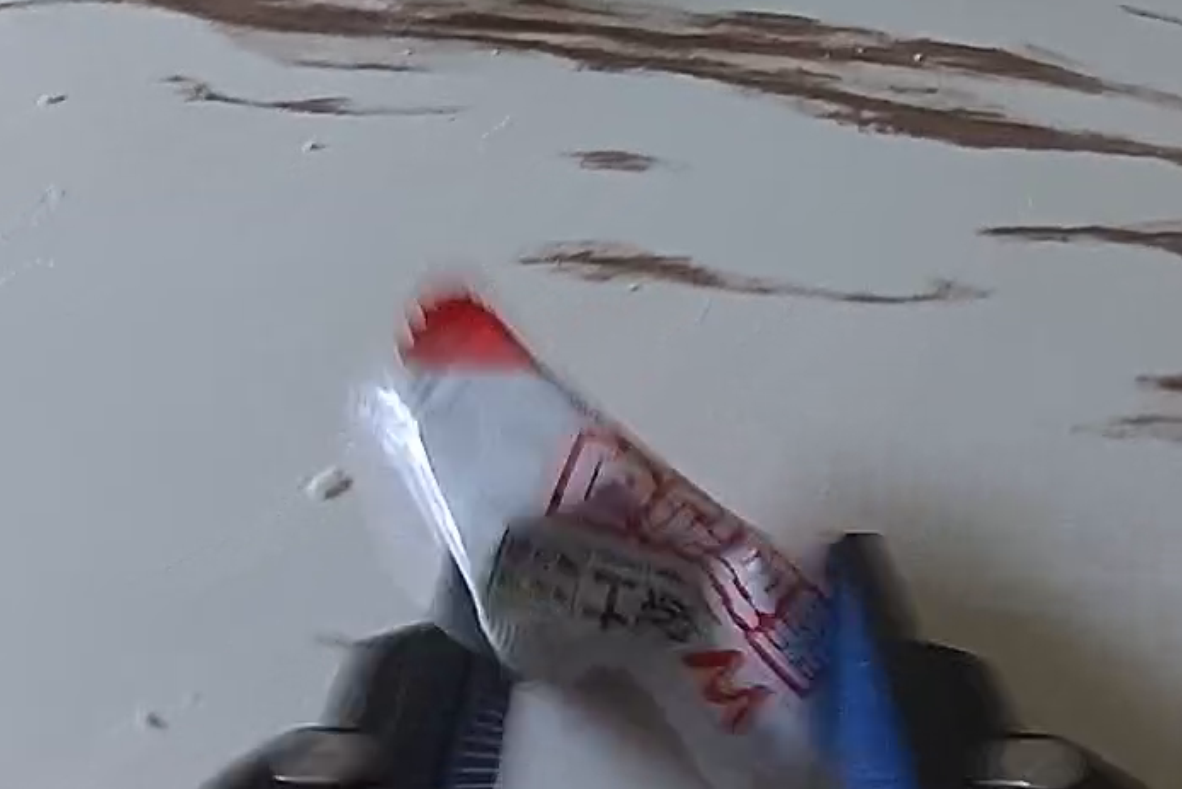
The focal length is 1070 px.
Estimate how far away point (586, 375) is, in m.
0.146
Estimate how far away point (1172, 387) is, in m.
0.154
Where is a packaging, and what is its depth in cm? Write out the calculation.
Location: (595, 563)
Edge pixels: (538, 679), (696, 490)
Span in pixels = sqrt((696 - 538)**2 + (679 - 490)**2) = 246 px
Actual span ~ 2.6 cm
Depth = focal length * actual span / span in pixels = 1070 * 2.6 / 246 = 11.3 cm
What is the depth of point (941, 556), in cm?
13.4
